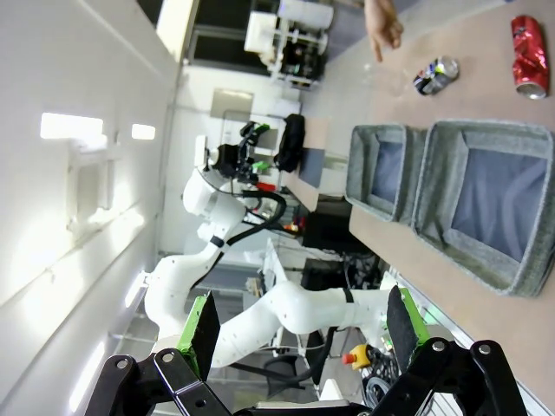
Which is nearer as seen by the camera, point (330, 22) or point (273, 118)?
point (330, 22)

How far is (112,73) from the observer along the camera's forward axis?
2.83 metres

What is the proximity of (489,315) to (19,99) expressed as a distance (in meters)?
2.47

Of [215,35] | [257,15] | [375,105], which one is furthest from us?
[215,35]

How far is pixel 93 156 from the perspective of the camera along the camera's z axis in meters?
2.73

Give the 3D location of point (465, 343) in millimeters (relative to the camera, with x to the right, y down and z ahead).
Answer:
(438, 300, 608)

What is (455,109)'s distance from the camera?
21.85 inches

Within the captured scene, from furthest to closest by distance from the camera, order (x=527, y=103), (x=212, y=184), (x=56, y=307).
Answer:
(x=56, y=307) > (x=212, y=184) > (x=527, y=103)

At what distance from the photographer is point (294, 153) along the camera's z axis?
7.639 ft

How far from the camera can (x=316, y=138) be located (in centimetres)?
200.1

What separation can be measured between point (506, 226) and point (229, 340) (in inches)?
27.55

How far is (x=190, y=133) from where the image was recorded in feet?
18.06

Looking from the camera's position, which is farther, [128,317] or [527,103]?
[128,317]

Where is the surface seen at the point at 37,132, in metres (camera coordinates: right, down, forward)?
(-1.717, -0.591, 1.779)

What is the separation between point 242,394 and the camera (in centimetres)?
338.2

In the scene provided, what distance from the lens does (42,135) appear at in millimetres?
1851

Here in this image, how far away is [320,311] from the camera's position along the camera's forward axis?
0.79m

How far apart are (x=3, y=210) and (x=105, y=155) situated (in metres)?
1.66

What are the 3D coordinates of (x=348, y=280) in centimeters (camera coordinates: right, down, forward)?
(67.1, 62.0, 291.8)

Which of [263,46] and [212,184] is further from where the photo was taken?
[263,46]

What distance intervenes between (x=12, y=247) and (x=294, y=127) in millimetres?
2208

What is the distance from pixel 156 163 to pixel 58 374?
143.33 inches

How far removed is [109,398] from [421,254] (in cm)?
67.0
